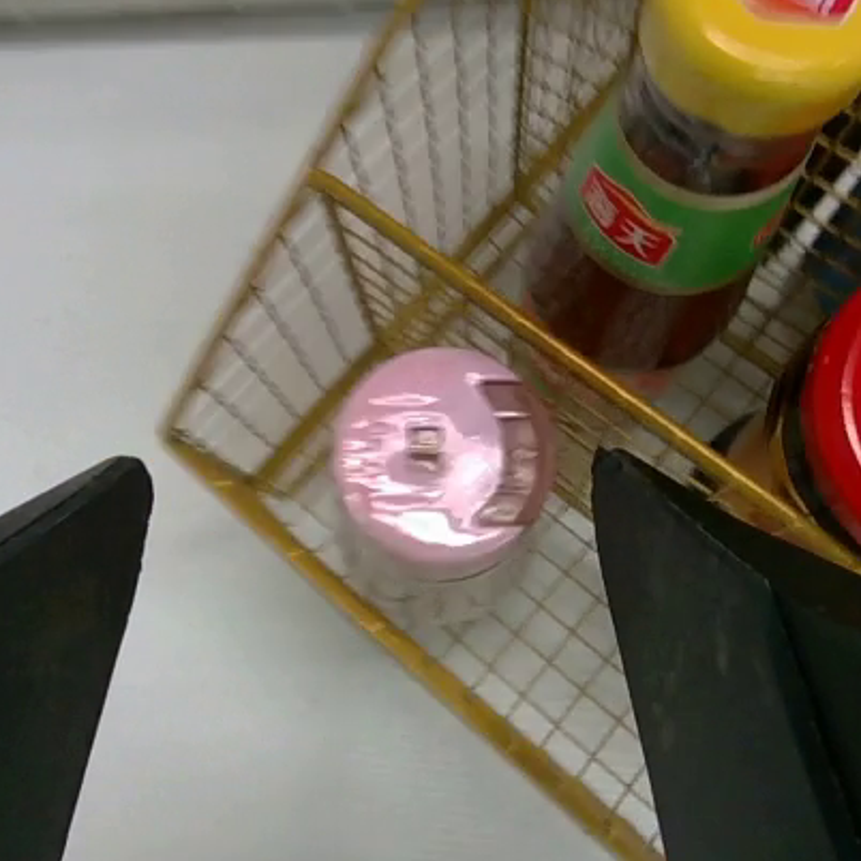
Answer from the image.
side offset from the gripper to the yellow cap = 2.2 inches to the right
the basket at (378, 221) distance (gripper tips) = 2.5 inches
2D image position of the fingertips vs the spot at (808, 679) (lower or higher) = higher
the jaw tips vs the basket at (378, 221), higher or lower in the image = lower
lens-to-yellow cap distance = 4.4 inches
